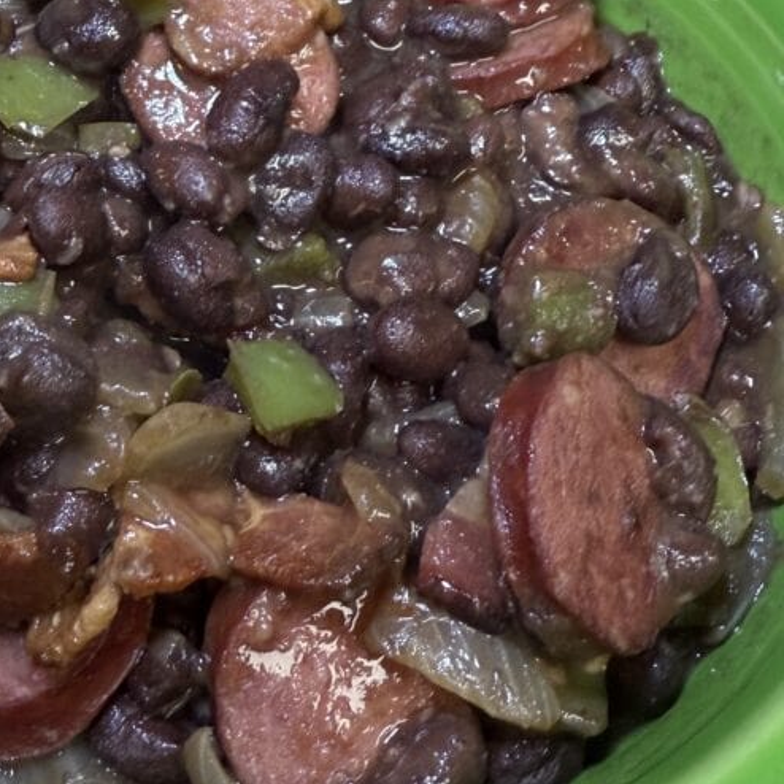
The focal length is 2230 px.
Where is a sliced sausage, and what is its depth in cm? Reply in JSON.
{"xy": [580, 502], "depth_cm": 29.1}
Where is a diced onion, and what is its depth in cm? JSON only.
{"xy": [467, 662], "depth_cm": 29.2}
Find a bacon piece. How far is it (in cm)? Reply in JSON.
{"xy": [249, 16], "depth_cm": 34.1}
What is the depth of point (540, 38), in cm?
35.1
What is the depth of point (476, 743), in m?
0.28
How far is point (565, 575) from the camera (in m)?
0.28
